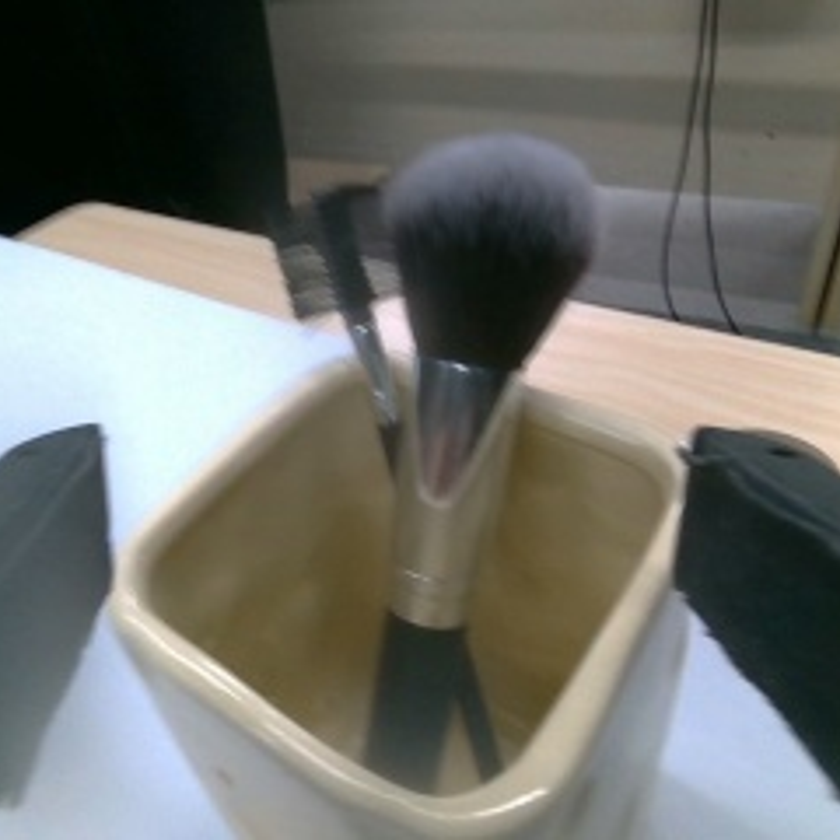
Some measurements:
Operator: Is the width of the metal ferrule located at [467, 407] under 4cm? Answer in JSON.
Robot: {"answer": true}
Operator: Ignoring horizontal offset, is the metal ferrule down or up from the thin brush located at [337, 274] in the frame? Answer in JSON.
Robot: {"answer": "down"}
Operator: Which is it in the photo: is the thin brush located at [337, 274] to the left or to the right of the makeup brush located at [488, 201]? Answer in JSON.
Robot: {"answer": "left"}
Operator: Imagine someone sliding the thin brush located at [337, 274] over to the metal ferrule. Right or left, in the image? Answer in JSON.
Robot: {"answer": "right"}
Operator: Direction in the image for moving the metal ferrule to the makeup brush located at [488, 201]? Answer up or down. Answer in JSON.
Robot: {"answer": "up"}
